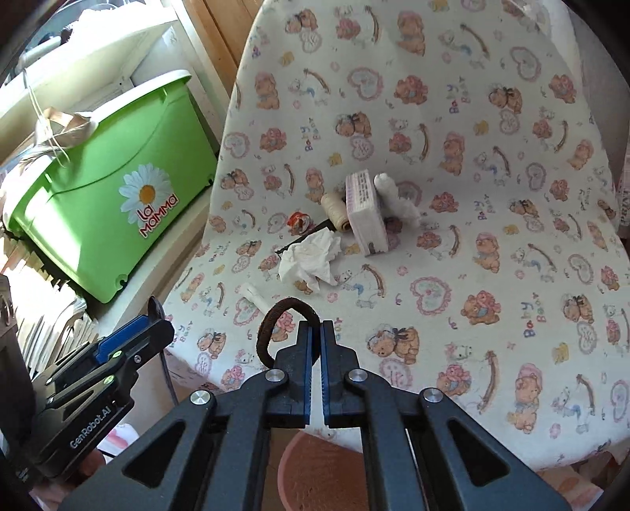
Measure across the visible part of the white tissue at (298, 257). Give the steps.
Physical span ≈ 4.6 cm
Edge pixels: (281, 256), (329, 261)
Span in pixels = √((329 − 281)² + (261 − 256)²) = 48 px
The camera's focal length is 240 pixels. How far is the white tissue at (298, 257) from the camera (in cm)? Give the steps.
Depth = focal length × physical span ÷ span in pixels = 240 × 4.6 ÷ 48 = 23.0 cm
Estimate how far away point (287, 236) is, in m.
0.28
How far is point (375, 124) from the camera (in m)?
0.21
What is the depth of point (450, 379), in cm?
12.5
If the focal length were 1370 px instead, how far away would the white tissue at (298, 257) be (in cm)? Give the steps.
Depth = focal length × physical span ÷ span in pixels = 1370 × 4.6 ÷ 48 = 131.3 cm
